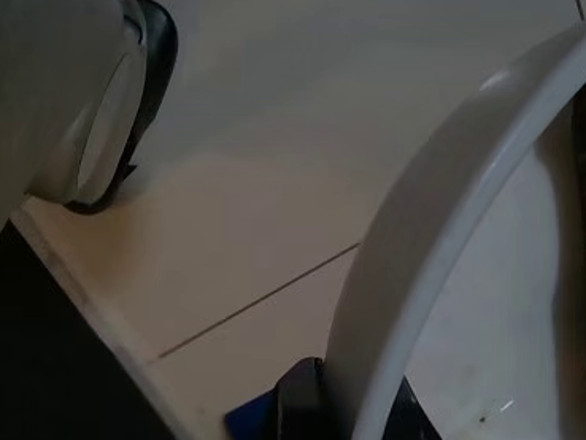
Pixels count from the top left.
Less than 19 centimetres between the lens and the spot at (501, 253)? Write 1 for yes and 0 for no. 1
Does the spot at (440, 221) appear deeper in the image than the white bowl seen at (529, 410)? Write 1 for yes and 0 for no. 0
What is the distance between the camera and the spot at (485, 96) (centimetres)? 8.3 centimetres
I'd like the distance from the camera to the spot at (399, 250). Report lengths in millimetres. 74 millimetres
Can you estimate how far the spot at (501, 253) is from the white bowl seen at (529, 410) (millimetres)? 42 millimetres
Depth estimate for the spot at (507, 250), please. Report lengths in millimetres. 119 millimetres
